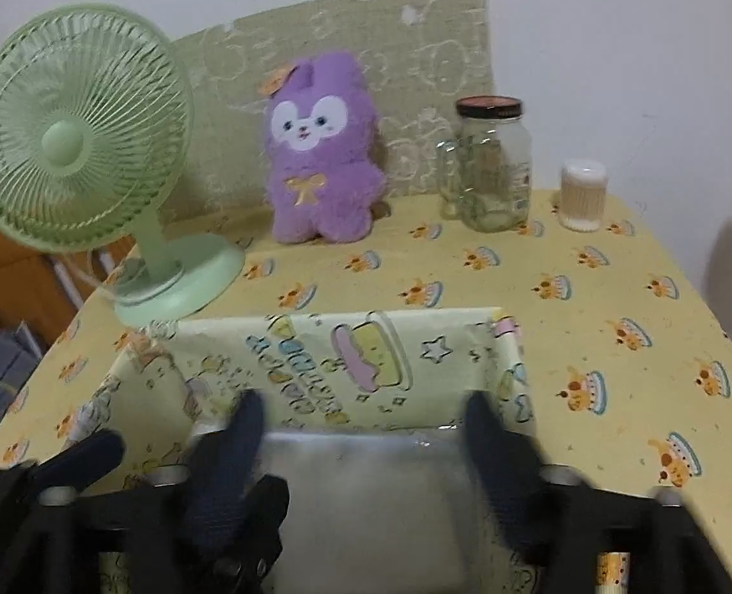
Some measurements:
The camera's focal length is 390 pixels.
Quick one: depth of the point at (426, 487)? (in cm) Looks like 19.1 centimeters.
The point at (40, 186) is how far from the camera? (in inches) It's roughly 8.9 inches from the lens.
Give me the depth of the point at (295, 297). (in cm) 37.4 centimeters.
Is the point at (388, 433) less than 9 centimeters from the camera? No
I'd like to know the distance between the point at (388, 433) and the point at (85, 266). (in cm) ~69.3 centimeters
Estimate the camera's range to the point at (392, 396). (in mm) The point at (392, 396) sits about 197 millimeters away.
